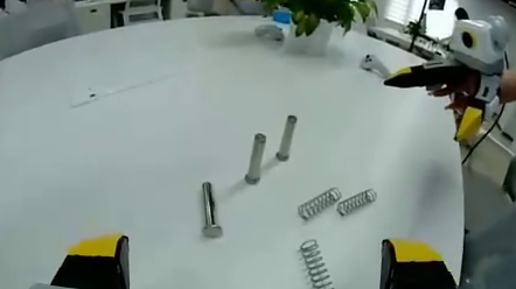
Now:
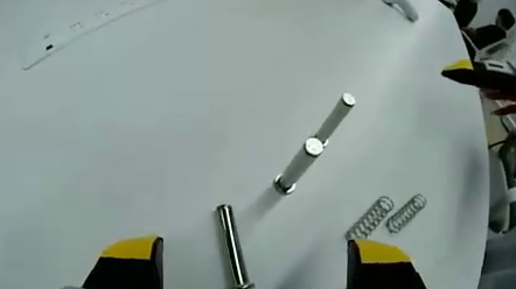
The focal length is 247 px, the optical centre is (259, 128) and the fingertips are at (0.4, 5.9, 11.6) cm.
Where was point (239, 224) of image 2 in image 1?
[216, 196]
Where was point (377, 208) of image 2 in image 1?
[328, 194]
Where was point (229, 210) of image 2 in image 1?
[208, 185]
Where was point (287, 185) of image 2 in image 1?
[254, 178]
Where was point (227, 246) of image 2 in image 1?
[204, 204]
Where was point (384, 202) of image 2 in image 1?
[334, 191]
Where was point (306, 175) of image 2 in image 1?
[271, 172]
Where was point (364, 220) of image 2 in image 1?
[315, 200]
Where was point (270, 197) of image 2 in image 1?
[240, 185]
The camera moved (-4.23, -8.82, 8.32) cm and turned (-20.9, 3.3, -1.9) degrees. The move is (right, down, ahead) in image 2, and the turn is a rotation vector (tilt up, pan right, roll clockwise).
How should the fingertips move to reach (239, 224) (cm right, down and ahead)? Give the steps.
Match in image 1: (216, 196)
Lens distortion: small
Without the rotation = (216, 196) rotated by (20.9, -3.3, 1.9) degrees = (202, 103)
Parallax in y = 103 − 224 = -121 px
Pixels from centre = 103 − 128 = -25 px
Depth = (focal length × move down − pixels from centre × move ahead) / parallax = (247 × (-8.82) − (-25) × 8.32) / (-121) = (-2178.54 − (-208)) / (-121) = -1970.54 / (-121) = 16.3 cm
Right of the camera ≈ -1.4 cm
Down from the camera ≈ 6.7 cm
Offset = (right, down, depth) − fingertips = (-1.4, 6.7, 16.3) − (0.4, 5.9, 11.6) = (-1.8, 0.8, 4.7) cm
Between the fingers? no
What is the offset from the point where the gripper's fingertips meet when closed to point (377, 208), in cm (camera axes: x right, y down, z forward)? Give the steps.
Match in image 1: (328, 194)
Lens distortion: significant, but it mostly cancels in the depth
Without the rotation = (328, 194) rotated by (20.9, -3.3, 1.9) degrees = (310, 104)
Parallax in y = 104 − 208 = -104 px
Pixels from centre = 104 − 128 = -24 px
Depth = (focal length × move down − pixels from centre × move ahead) / parallax = (247 × (-8.82) − (-24) × 8.32) / (-104) = (-2178.54 − (-199.68)) / (-104) = -1978.86 / (-104) = 19.0 cm
Right of the camera ≈ 10.3 cm
Down from the camera ≈ 7.0 cm
Offset = (right, down, depth) − fingertips = (10.3, 7.0, 19.0) − (0.4, 5.9, 11.6) = (9.9, 1.1, 7.4) cm
Between the fingers? no
